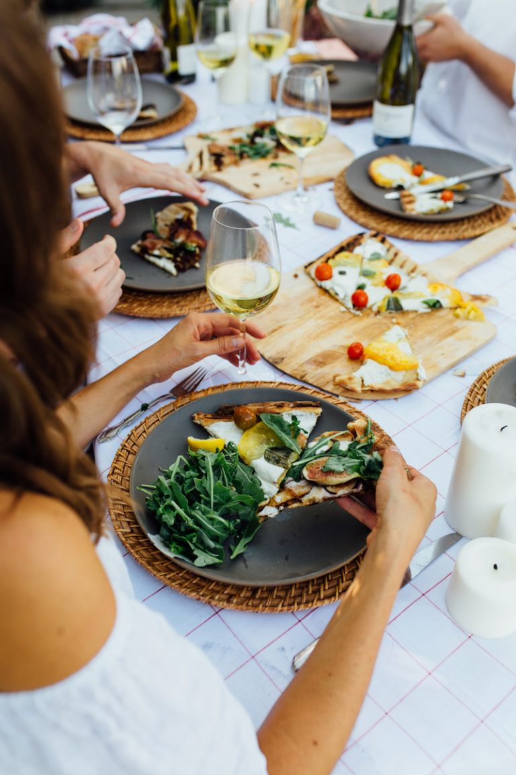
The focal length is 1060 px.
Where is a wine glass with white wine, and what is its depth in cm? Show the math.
Pixel: (242, 262)
Edges: (242, 202), (242, 373)
Size in the image = 373 - 202 = 171 px
Actual size: about 20.7 cm
Depth = focal length * actual size / size in the image = 1060 * 20.7 / 171 = 128.3 cm
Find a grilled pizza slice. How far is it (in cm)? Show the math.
Pixel: (265, 434)
Edges: (194, 421), (306, 441)
Size in the image = sqrt((306 - 194)^2 + (441 - 421)^2) = 114 px
Actual size: about 12.9 cm
Depth = focal length * actual size / size in the image = 1060 * 12.9 / 114 = 119.9 cm
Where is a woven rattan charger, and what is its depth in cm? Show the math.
Pixel: (192, 580)
Edges: (120, 449), (310, 607)
Size in the image = sqrt((310 - 120)^2 + (607 - 449)^2) = 247 px
Actual size: about 24.9 cm
Depth = focal length * actual size / size in the image = 1060 * 24.9 / 247 = 106.9 cm
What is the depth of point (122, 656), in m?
0.830
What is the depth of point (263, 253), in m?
1.262
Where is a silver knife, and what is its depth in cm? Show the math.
Pixel: (410, 574)
Edges: (292, 664), (458, 534)
Size in the image = sqrt((458 - 292)^2 + (664 - 534)^2) = 211 px
Actual size: about 22.1 cm
Depth = focal length * actual size / size in the image = 1060 * 22.1 / 211 = 111.0 cm
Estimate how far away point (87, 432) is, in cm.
126.5
